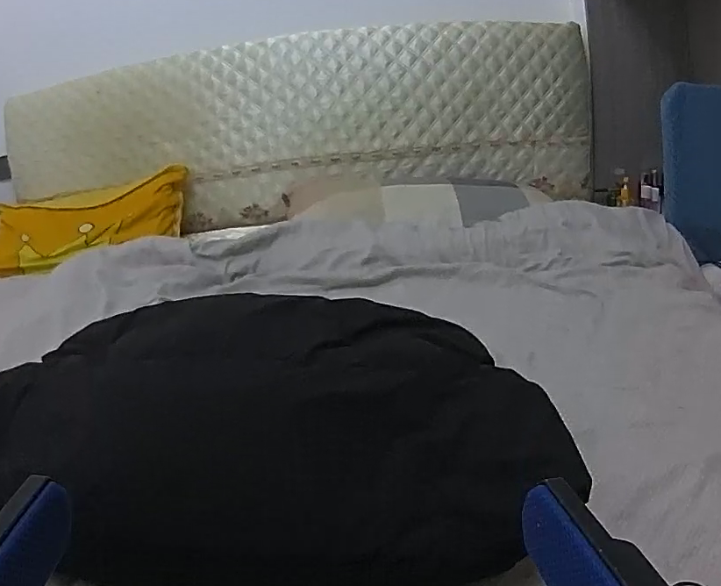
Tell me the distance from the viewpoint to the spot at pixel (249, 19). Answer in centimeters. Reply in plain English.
Maybe 138 cm.

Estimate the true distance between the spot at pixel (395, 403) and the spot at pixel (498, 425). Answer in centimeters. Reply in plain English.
That's roughly 8 cm.

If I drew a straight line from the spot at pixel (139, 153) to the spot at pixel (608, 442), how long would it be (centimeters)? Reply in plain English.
They're about 139 cm apart.

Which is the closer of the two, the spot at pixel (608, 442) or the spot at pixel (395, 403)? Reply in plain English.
The spot at pixel (395, 403) is in front.

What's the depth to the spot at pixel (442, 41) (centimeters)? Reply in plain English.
Its depth is about 134 cm.

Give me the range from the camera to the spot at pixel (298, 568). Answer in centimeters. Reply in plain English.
Looks like 32 cm.

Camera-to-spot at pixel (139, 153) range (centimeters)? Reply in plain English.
The spot at pixel (139, 153) sits about 142 cm away.

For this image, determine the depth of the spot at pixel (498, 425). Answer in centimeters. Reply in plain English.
I'd say 38 cm.

